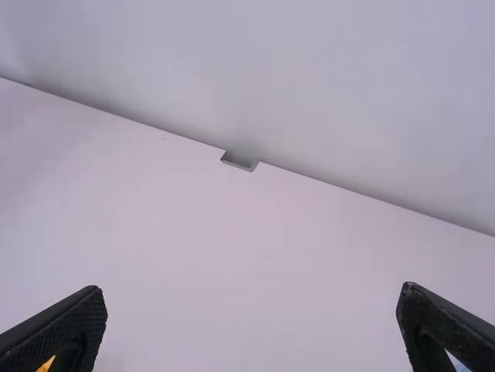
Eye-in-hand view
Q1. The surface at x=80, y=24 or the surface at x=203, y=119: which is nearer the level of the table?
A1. surface at x=203, y=119

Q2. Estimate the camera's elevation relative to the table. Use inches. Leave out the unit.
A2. 14.9

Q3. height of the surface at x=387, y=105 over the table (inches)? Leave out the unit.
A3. 6.0

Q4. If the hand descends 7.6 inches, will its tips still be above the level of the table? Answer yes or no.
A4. Yes

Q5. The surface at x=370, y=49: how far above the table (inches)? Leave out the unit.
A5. 8.6

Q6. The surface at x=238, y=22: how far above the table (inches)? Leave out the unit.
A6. 8.5

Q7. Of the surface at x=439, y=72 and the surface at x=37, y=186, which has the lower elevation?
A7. surface at x=37, y=186

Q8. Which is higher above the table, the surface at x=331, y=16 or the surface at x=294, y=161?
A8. surface at x=331, y=16

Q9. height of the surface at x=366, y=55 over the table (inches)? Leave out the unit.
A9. 8.3

